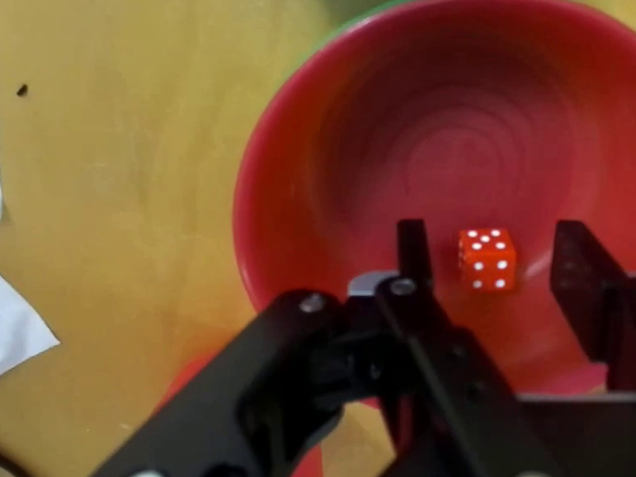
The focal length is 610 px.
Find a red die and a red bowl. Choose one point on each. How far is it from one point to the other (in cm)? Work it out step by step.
Red die: pixel (487, 260), depth ≈ 18.7 cm
Red bowl: pixel (455, 99), depth ≈ 18.2 cm
Gap across the image ≈ 5.0 cm
Depth gap = 18.7 − 18.2 = 0.5 cm
Distance = √(gap across the image² + depth gap²) = √(5.0² + 0.5²) = 5.0 cm
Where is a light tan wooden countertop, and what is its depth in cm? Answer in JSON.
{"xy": [118, 142], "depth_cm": 19.4}
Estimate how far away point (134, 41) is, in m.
0.182
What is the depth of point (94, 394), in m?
0.236
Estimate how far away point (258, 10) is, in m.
0.179
